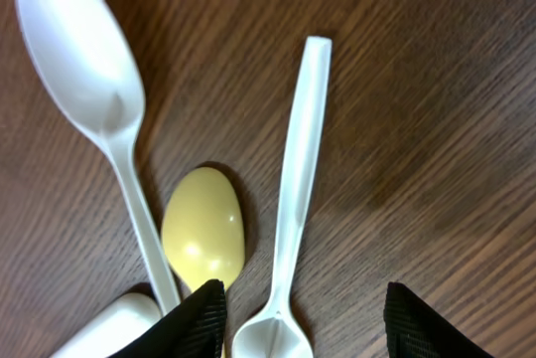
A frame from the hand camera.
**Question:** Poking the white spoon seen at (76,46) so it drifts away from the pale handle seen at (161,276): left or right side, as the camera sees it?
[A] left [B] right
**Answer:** B

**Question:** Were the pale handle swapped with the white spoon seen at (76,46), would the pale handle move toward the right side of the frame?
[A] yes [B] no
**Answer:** B

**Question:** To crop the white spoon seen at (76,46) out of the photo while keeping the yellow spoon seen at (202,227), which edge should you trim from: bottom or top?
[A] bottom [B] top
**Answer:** B

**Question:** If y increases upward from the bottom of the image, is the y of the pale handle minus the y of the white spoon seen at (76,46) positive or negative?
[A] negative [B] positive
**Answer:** A

